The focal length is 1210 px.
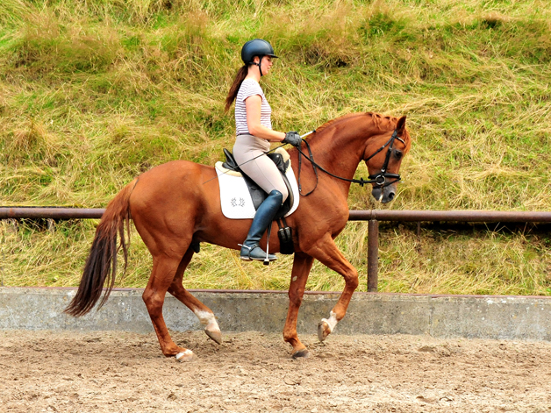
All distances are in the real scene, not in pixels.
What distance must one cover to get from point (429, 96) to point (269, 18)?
446 cm

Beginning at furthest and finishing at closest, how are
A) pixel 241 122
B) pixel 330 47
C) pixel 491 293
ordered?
pixel 330 47
pixel 491 293
pixel 241 122

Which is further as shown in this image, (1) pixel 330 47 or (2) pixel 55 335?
(1) pixel 330 47

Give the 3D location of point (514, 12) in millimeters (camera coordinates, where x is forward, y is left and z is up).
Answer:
(21653, -4291, 3480)

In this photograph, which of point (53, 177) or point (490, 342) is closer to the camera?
point (490, 342)

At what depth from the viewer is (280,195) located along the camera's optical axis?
10.6 meters

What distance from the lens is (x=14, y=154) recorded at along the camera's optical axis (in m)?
17.6

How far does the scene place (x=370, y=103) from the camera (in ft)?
61.6

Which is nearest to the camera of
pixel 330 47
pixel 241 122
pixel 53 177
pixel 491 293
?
pixel 241 122

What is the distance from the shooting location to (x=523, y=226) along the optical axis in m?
14.9

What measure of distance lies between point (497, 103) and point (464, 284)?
5.28 metres

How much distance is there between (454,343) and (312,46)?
32.8 feet

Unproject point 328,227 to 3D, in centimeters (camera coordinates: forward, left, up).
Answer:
(1094, -48, -19)

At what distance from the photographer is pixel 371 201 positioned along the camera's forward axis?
52.6 feet

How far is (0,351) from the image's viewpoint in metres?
10.9

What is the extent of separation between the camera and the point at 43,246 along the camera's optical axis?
15.0 metres

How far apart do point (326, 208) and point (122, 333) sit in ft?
9.22

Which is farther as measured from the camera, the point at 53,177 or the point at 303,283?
the point at 53,177

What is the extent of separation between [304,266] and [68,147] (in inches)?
284

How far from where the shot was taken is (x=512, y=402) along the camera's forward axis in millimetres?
8093

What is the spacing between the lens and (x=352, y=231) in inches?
600

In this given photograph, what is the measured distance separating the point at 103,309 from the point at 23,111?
7289 millimetres

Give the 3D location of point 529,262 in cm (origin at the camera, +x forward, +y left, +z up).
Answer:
(1424, -300, -66)
